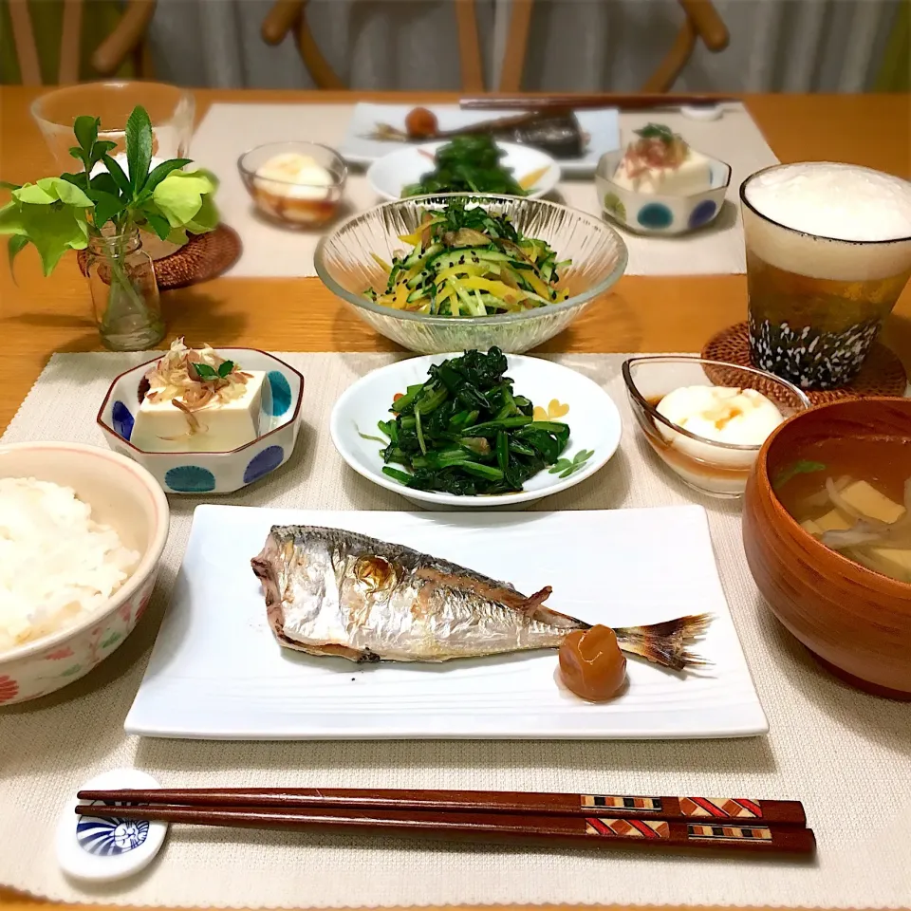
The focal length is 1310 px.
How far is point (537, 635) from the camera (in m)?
0.496
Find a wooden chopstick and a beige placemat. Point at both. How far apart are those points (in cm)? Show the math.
Wooden chopstick: at (486, 827), depth ≈ 44.8 cm
Beige placemat: at (576, 194), depth ≈ 82.8 cm
Difference in the image plane ≈ 29.9 cm
Depth difference = 82.8 - 44.8 = 38.0 cm
Distance = √(difference in the image plane² + depth difference²) = √(29.9² + 38.0²) = 48.4 cm
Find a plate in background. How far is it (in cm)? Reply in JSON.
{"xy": [452, 696], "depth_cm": 48.1}
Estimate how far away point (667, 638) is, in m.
0.494
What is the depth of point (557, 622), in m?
0.499
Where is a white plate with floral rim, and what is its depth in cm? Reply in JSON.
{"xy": [526, 381], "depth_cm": 62.5}
